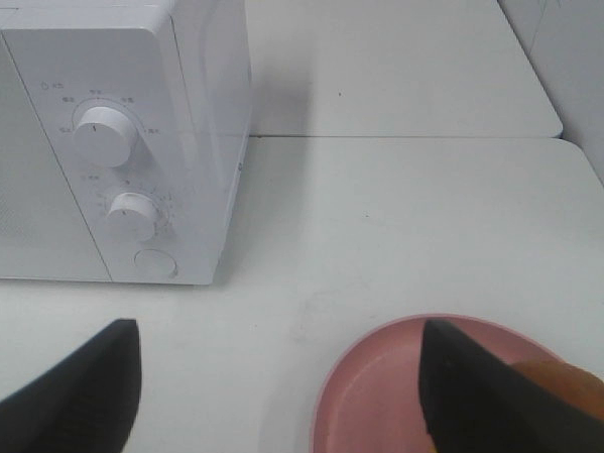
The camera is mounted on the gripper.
Give the two-axis move, ignoring depth, that centers the gripper on the burger at (573, 384).
Right: 16.4 cm, down: 11.2 cm
What forward advance puts the fingertips level with the burger at (573, 384)?
Roughly 12.7 cm
